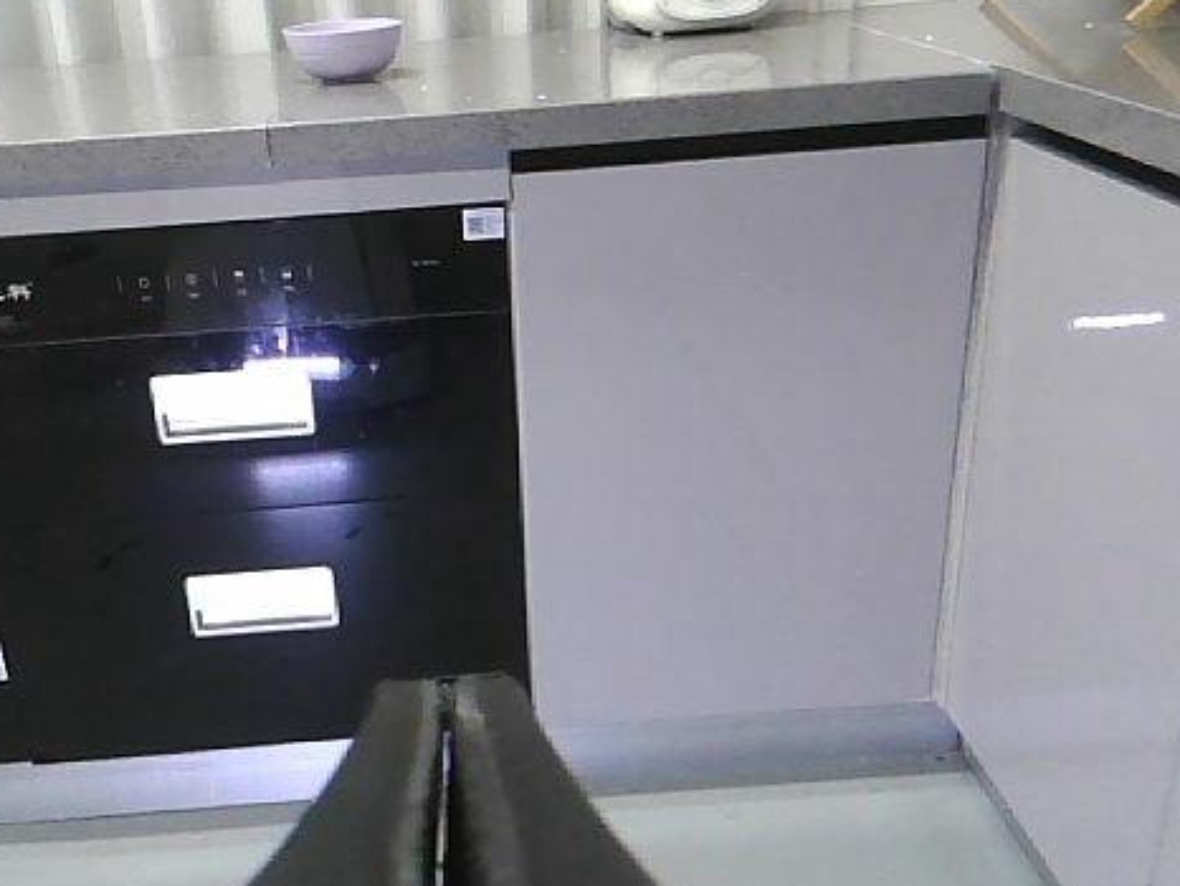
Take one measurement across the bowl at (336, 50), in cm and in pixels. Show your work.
Physical size ≈ 11.5 cm
Opposite edges: (289, 50), (396, 50)
Size in the image = 396 − 289 = 107 px
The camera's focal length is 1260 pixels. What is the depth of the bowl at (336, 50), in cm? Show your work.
Depth = focal length × physical size ÷ size in the image = 1260 × 11.5 ÷ 107 = 135.4 cm
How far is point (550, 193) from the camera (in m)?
1.20
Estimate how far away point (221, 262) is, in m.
1.23
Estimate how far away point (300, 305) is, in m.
1.25
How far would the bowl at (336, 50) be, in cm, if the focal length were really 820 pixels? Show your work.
Depth = focal length × physical size ÷ size in the image = 820 × 11.5 ÷ 107 = 88.1 cm
